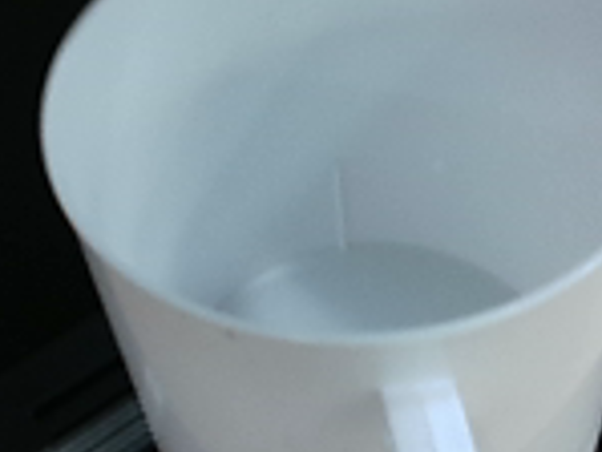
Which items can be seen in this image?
A white cup-like container with a pale strip on its outside is visible, along with some indistinct grey edges in the dark background.
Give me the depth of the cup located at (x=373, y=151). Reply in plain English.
The distance between the lens and the cup located at (x=373, y=151) is 19.8 cm.
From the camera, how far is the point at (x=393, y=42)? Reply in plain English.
The depth of the point at (x=393, y=42) is 17.9 cm.
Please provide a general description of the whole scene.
The photograph is a close, slightly blurry view looking down into an empty white cylindrical container. Its rounded rim and inner base are visible, and a pale strip projects from the outside near the bottom of the picture. The surroundings are dark.
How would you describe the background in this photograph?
The background is very dark, nearly black, with some faint grey linear edges at the lower left.
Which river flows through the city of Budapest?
The Danube
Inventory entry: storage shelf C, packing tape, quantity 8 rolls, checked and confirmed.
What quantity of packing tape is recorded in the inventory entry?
The recorded quantity of packing tape is 8 rolls.
